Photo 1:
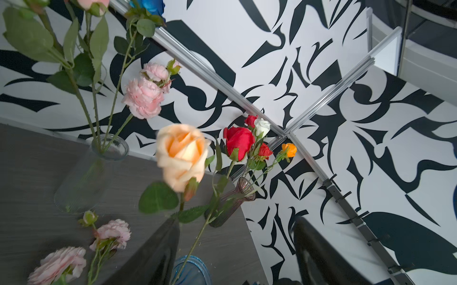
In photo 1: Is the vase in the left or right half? Left.
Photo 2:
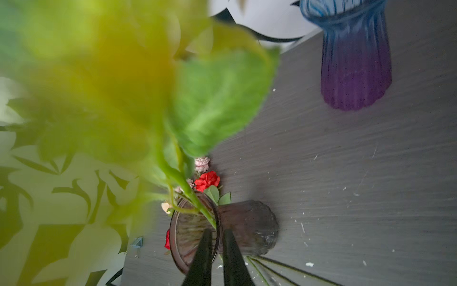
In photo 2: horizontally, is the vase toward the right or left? Right.
